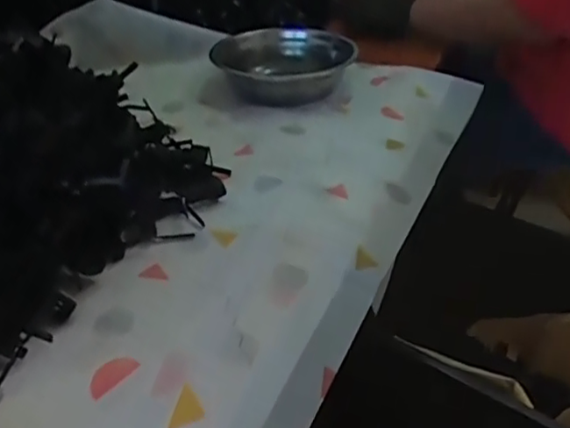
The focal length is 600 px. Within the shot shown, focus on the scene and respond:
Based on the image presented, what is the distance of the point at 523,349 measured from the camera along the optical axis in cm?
110.1

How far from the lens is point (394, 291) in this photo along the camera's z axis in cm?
104.6

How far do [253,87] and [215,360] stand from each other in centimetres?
45.5

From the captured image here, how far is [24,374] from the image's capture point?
1.427ft

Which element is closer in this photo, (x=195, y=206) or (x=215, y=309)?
(x=215, y=309)

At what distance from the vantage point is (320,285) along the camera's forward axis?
1.694 ft

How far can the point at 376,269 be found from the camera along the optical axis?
1.747ft

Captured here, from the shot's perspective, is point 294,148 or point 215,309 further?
point 294,148

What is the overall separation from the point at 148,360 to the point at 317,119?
42.8 cm

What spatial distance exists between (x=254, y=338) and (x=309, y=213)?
0.163 metres

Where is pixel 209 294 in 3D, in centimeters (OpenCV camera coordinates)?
(-6.5, 6.8, 51.4)

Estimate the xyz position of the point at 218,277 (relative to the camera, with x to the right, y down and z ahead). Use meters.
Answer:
(-0.058, 0.056, 0.529)

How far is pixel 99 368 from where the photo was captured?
43.7cm

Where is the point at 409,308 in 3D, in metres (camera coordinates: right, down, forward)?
(0.220, 0.167, 1.067)

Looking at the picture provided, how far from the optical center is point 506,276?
1.038 m

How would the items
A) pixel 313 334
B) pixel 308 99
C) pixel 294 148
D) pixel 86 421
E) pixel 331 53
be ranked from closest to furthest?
pixel 86 421 < pixel 313 334 < pixel 294 148 < pixel 308 99 < pixel 331 53

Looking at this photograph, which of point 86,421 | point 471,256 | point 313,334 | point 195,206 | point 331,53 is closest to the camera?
point 86,421

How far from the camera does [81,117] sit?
555 millimetres

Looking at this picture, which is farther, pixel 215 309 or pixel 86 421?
pixel 215 309

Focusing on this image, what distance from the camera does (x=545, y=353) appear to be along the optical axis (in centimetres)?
105.6

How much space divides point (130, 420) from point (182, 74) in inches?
22.51

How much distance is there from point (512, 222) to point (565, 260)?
0.352 feet

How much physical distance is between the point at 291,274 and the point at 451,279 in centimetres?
58.4
